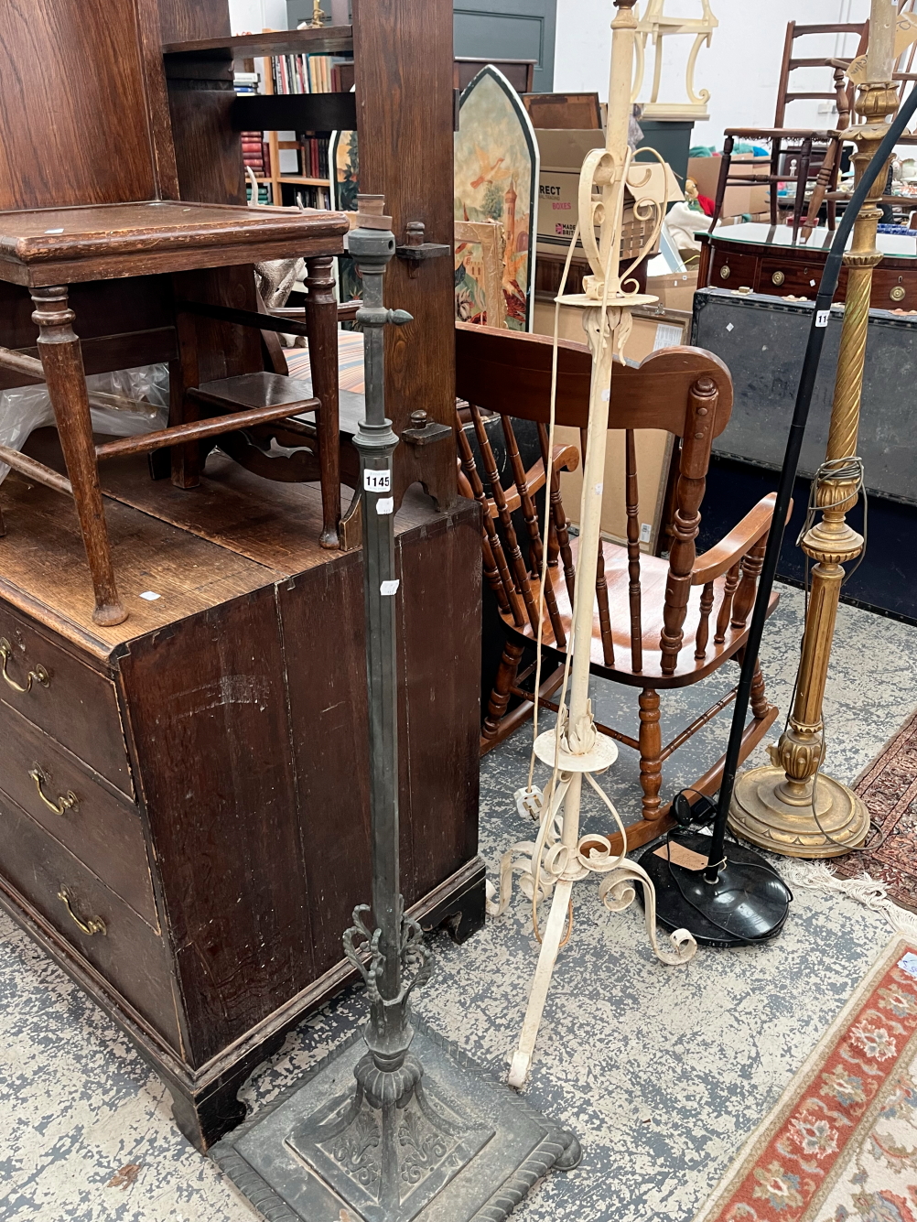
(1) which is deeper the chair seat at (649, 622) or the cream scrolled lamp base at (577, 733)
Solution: The chair seat
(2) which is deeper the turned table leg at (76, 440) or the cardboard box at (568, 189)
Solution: The cardboard box
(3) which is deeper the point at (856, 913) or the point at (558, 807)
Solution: The point at (856, 913)
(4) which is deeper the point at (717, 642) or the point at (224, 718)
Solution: The point at (717, 642)
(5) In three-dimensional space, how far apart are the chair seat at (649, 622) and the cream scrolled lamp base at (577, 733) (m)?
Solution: Approximately 0.62 m
